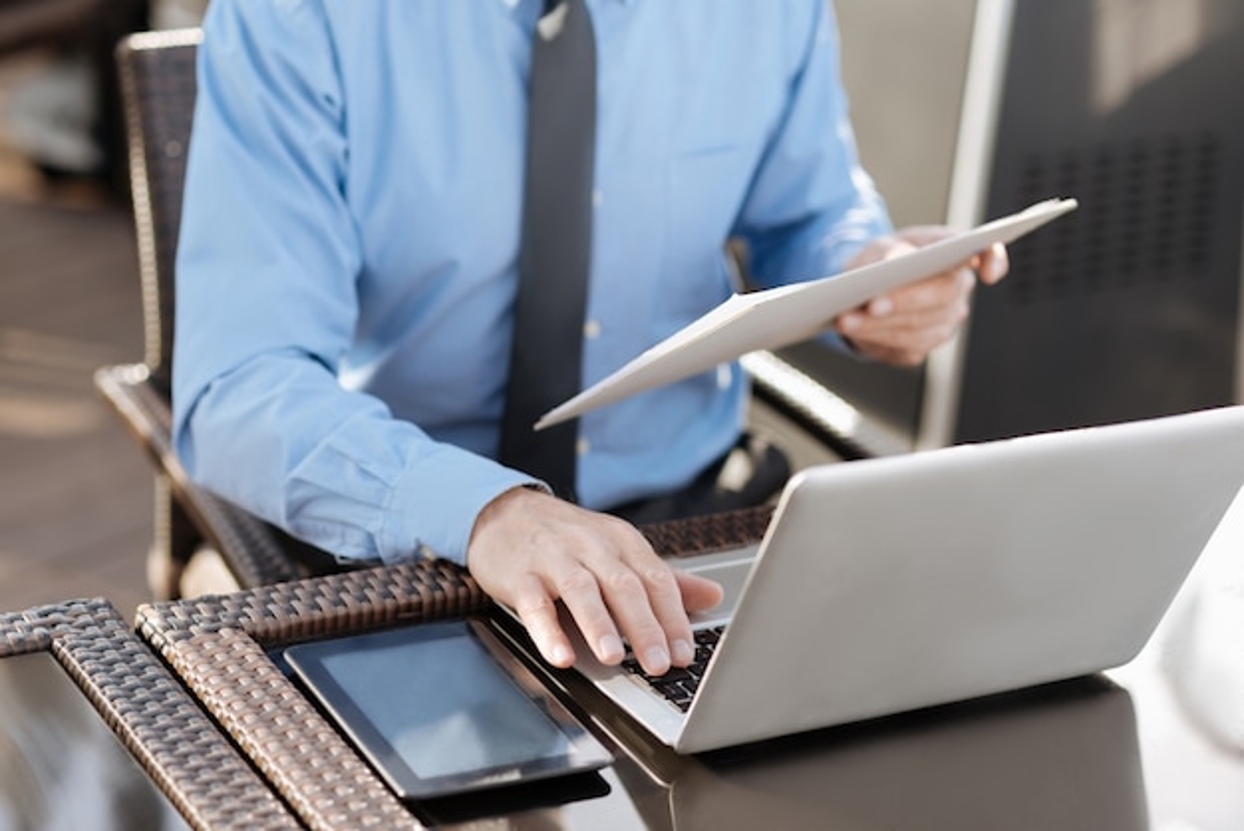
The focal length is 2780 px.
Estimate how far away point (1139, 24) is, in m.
2.848
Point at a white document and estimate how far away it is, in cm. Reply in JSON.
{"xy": [793, 311], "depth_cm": 168.9}
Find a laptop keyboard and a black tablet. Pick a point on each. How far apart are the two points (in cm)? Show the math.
Laptop keyboard: at (680, 674), depth ≈ 153.6 cm
Black tablet: at (444, 708), depth ≈ 148.8 cm
Gap across the image ≈ 12.8 cm
Depth gap = 153.6 − 148.8 = 4.8 cm
Distance = √(gap across the image² + depth gap²) = √(12.8² + 4.8²) = 13.7 cm
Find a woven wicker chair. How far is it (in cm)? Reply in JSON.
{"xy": [150, 376], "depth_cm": 216.6}
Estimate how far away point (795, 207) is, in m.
2.249
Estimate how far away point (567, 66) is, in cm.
200.8
